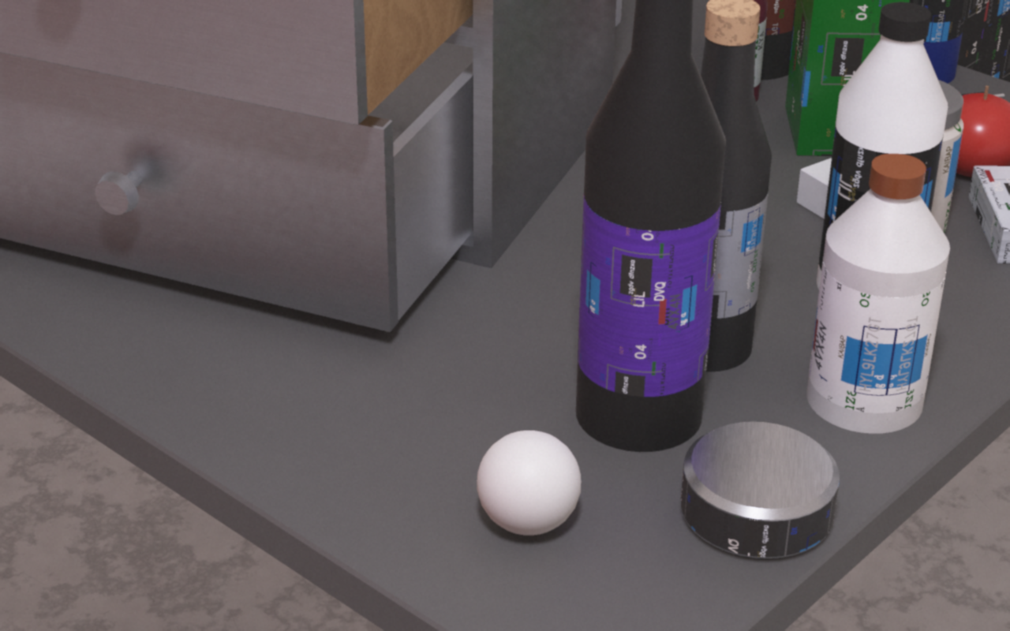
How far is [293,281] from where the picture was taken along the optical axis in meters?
1.131

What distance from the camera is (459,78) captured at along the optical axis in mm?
1160

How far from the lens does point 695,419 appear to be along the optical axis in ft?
3.459

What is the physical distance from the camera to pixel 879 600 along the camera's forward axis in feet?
6.757

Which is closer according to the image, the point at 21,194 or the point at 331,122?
the point at 331,122

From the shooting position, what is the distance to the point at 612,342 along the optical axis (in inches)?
39.82

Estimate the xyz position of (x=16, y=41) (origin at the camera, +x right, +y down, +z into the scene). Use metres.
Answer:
(-0.292, -0.164, 1.075)

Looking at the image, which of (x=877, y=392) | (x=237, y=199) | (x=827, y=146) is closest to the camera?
(x=877, y=392)

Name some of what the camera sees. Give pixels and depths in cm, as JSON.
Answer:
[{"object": "bottle", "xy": [878, 304], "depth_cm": 101.5}, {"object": "can", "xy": [759, 490], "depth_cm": 96.3}]

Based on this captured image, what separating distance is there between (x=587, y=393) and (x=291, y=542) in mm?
193

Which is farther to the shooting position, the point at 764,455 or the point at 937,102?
the point at 937,102

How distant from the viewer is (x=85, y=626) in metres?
2.013

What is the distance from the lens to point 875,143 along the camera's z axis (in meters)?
1.107

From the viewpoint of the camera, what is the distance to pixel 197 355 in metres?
1.126

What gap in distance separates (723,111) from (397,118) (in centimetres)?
37.3

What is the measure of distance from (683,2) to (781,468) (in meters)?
0.258

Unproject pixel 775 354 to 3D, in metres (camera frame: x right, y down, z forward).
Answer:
(0.170, 0.025, 1.132)

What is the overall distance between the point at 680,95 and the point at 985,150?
1.416 ft
